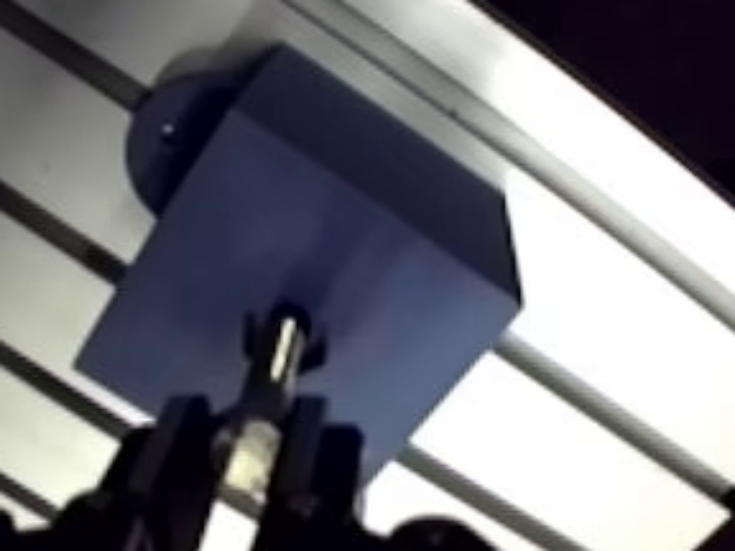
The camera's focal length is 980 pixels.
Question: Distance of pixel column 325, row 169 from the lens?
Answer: approximately 19.7cm

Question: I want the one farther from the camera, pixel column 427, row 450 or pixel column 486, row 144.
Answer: pixel column 427, row 450

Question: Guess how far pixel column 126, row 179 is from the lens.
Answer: approximately 27.5cm

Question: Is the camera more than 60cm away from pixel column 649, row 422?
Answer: no

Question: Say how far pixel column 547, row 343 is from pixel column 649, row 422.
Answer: approximately 4.4cm

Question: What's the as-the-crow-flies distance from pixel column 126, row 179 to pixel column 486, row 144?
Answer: approximately 10.2cm

